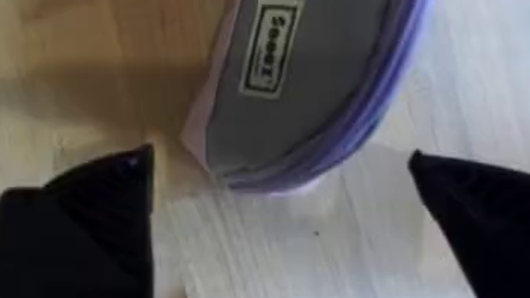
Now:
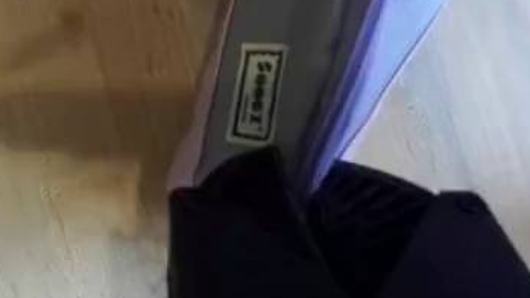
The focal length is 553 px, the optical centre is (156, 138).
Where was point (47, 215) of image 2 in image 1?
[60, 159]
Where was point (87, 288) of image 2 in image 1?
hidden
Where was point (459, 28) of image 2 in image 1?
out of view
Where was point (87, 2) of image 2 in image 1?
out of view
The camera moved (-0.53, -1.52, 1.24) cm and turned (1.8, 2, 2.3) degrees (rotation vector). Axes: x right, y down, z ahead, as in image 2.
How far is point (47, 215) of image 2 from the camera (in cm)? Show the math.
In image 1: (60, 159)
Lens distortion: small
Without the rotation = (60, 159) rotated by (-1.8, -2, -2.3) degrees = (41, 181)
Parallax in y = 181 - 215 = -34 px
Pixels from centre = 181 - 138 = 43 px
Depth = (focal length * move down - pixels from centre * move ahead) / parallax = (553 * (-1.52) - 43 * 1.24) / (-34) = (-840.56 - 53.32) / (-34) = -893.88 / (-34) = 26.3 cm
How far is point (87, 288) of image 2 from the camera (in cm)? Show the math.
In image 1: hidden, so can't triangulate
Estimated depth: about 26.5 cm
